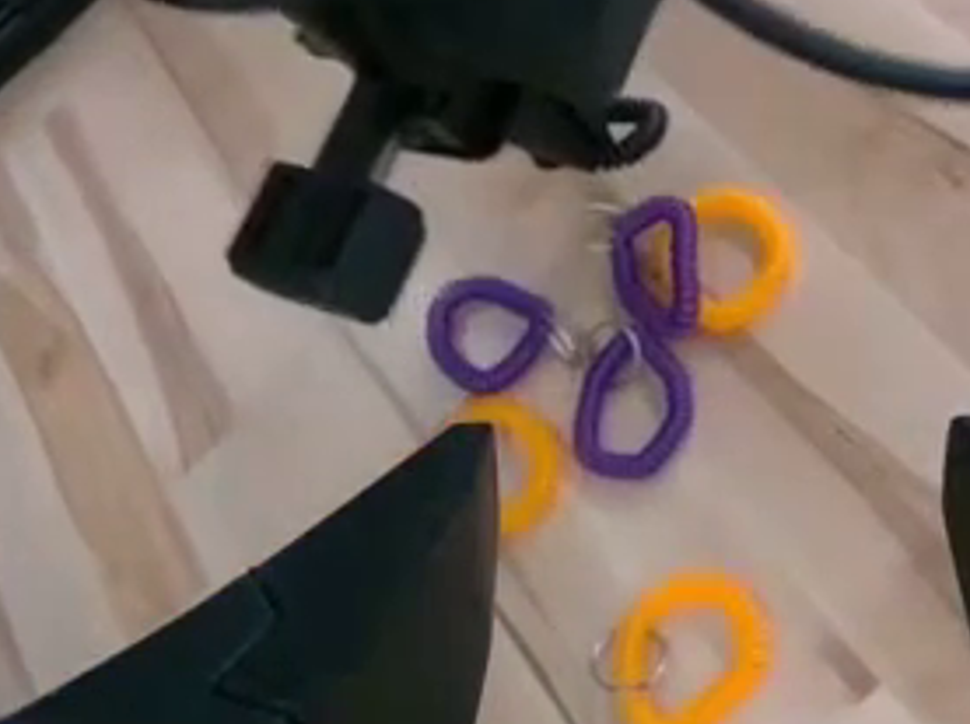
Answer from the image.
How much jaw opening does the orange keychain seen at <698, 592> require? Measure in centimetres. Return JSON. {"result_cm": 5.6}
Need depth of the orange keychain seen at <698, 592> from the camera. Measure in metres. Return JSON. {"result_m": 0.373}
